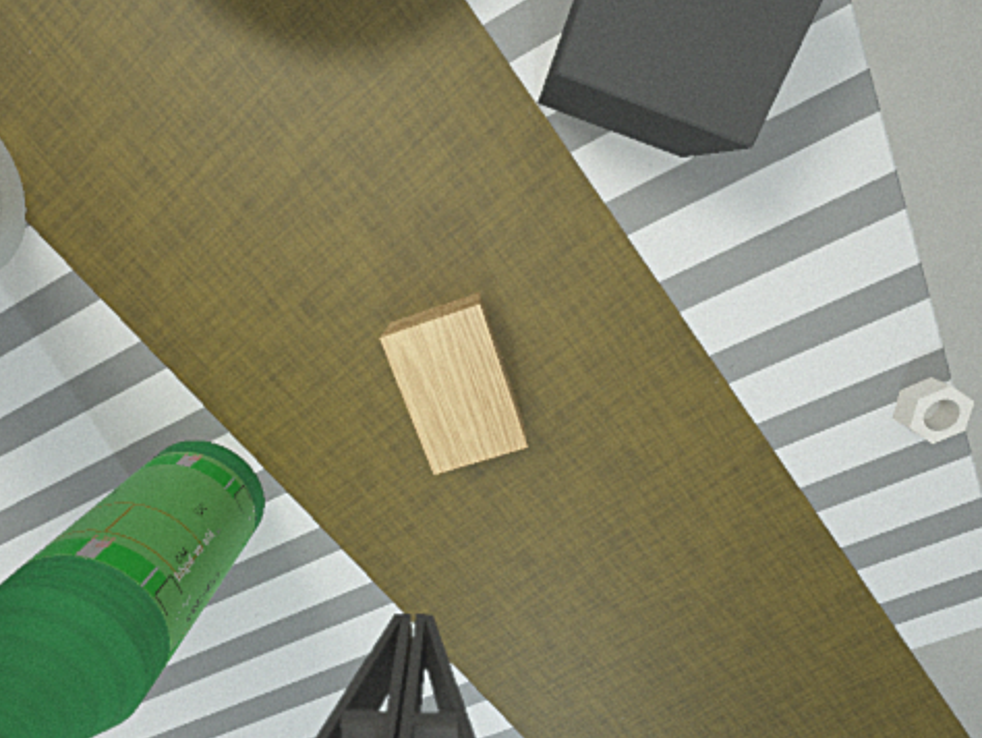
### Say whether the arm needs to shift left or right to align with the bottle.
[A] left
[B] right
A

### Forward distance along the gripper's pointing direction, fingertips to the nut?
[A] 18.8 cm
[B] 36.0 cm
A

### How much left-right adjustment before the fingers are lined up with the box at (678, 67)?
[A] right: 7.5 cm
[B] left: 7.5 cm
A

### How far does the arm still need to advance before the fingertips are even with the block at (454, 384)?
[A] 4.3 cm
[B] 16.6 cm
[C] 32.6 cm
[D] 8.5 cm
B

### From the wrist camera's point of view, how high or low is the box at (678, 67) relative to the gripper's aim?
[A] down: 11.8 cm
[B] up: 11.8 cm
B

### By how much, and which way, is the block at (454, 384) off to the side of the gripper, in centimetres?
right: 0.3 cm

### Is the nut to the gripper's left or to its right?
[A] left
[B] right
B

